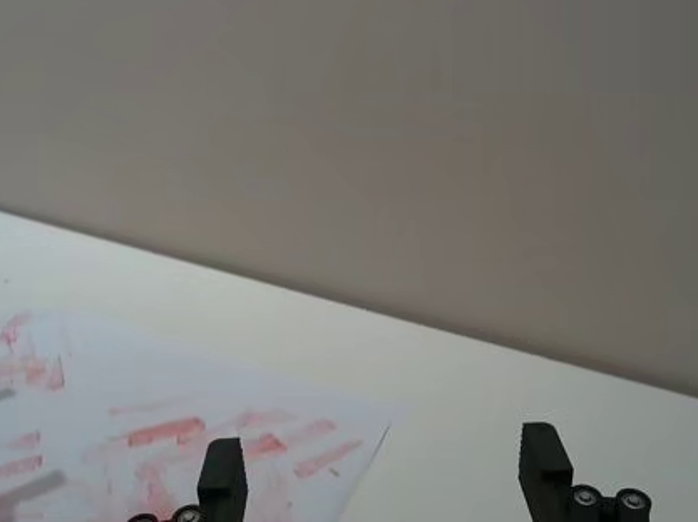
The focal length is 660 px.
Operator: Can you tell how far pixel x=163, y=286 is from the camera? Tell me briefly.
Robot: The camera is separated from pixel x=163, y=286 by 50.5 centimetres.
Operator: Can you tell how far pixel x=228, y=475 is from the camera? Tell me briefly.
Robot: The camera is separated from pixel x=228, y=475 by 16.2 centimetres.
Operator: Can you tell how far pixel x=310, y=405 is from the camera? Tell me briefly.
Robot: The camera is separated from pixel x=310, y=405 by 39.6 centimetres.
